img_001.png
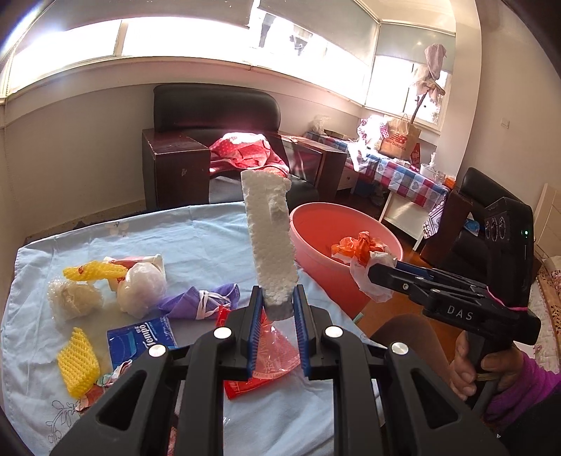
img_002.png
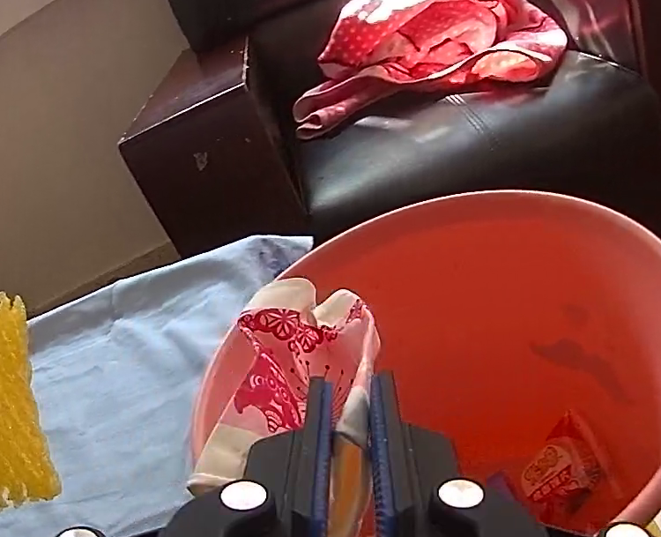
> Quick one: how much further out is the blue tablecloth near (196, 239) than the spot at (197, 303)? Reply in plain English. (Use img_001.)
Estimated 12.6 centimeters.
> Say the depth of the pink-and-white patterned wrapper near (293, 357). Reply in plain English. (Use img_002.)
The pink-and-white patterned wrapper near (293, 357) sits about 14.7 centimeters away.
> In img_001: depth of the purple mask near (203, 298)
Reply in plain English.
Estimated at 23.1 centimeters.
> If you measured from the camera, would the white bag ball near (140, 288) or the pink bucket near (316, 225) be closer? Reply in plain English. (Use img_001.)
The nearer one is the white bag ball.
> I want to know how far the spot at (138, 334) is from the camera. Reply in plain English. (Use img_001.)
Around 16.7 centimeters.
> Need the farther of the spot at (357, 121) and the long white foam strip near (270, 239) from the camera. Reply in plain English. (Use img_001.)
The spot at (357, 121) is the farther one.
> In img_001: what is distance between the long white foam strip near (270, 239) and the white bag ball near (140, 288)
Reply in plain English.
Around 16.1 centimeters.
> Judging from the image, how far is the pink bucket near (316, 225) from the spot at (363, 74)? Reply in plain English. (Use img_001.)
~242.7 centimeters
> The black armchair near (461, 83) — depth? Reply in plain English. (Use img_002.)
It's 81.8 centimeters away.
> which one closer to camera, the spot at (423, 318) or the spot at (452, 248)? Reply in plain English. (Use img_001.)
The spot at (423, 318) is closest.
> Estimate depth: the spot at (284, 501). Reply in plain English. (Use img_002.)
I'd say 8.1 centimeters.
